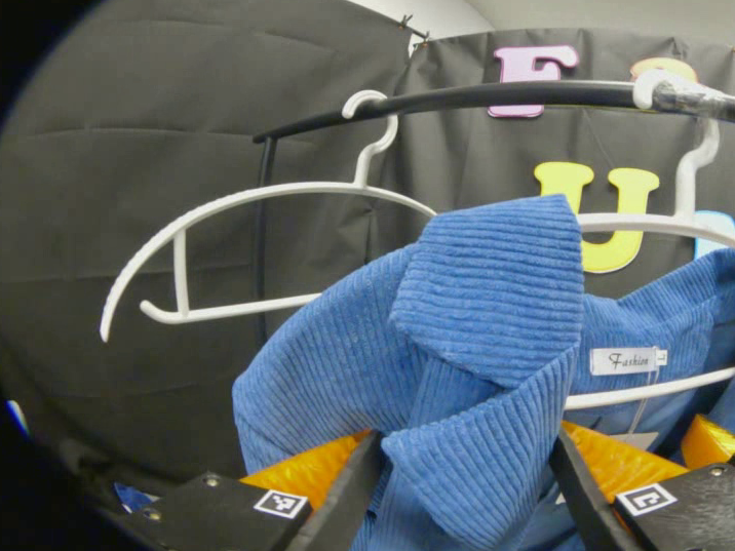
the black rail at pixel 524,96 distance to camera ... 6.1 in
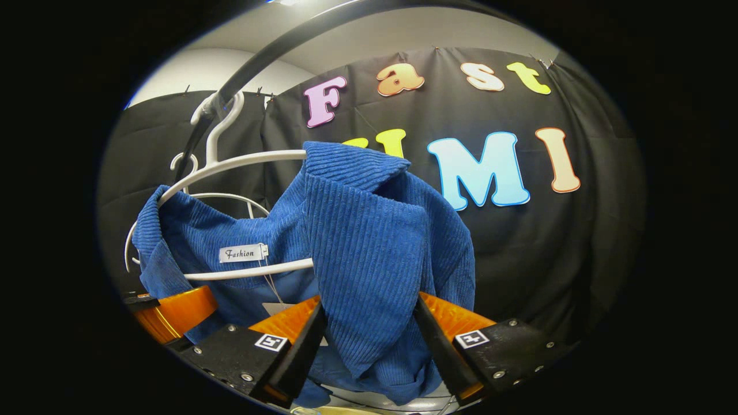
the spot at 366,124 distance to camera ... 32.3 in
